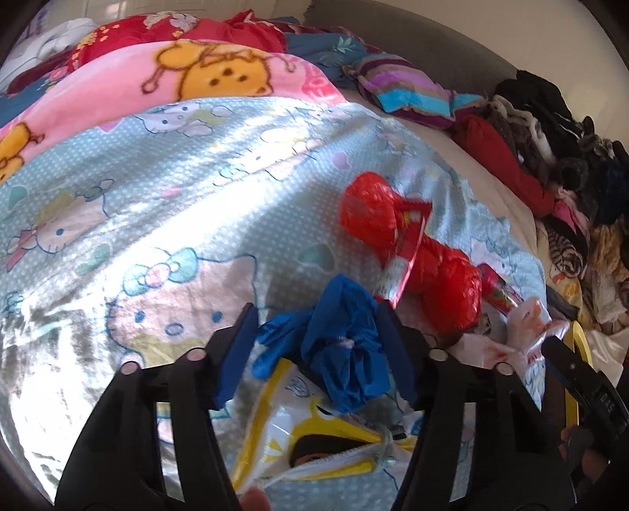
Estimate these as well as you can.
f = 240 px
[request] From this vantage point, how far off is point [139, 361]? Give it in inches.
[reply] 3.6 inches
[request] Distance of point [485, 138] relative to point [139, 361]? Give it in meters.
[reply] 0.943 meters
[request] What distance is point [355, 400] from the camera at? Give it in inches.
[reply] 3.8 inches
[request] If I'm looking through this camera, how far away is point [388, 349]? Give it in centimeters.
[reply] 9.2 centimeters
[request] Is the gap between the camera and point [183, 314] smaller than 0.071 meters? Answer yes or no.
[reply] No
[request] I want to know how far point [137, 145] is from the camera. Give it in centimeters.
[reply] 18.8 centimeters
